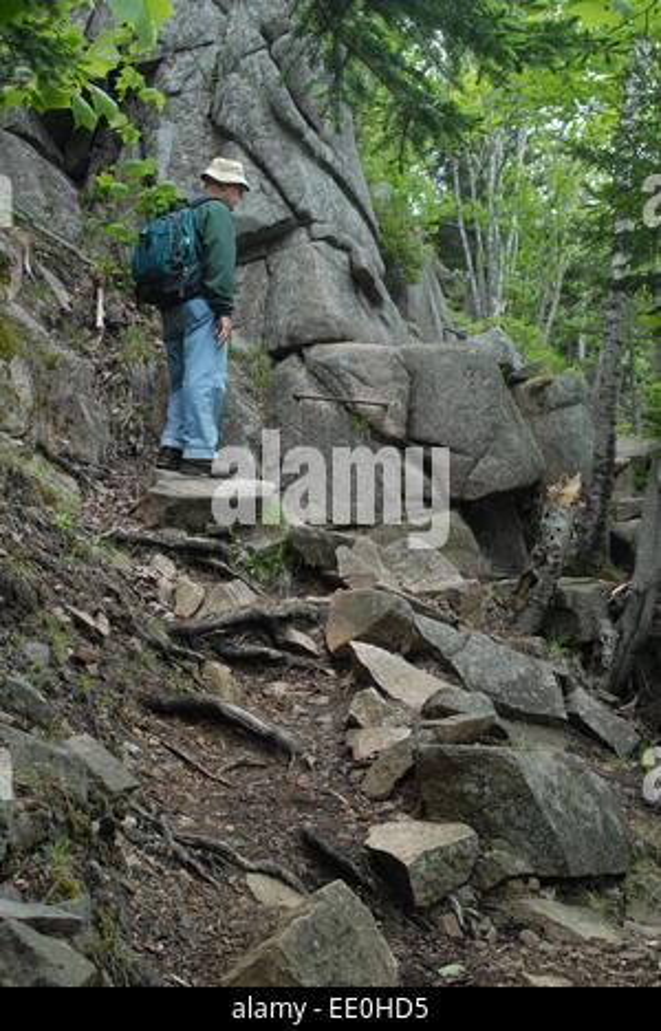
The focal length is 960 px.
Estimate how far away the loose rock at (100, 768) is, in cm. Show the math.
Endpoints: (72, 736), (129, 792)
Actual span ≈ 36.2 cm
Apparent span = √((129 - 72)² + (792 - 736)²) = 80 px
Depth = focal length × actual span / apparent span = 960 × 36.2 / 80 = 434.4 cm
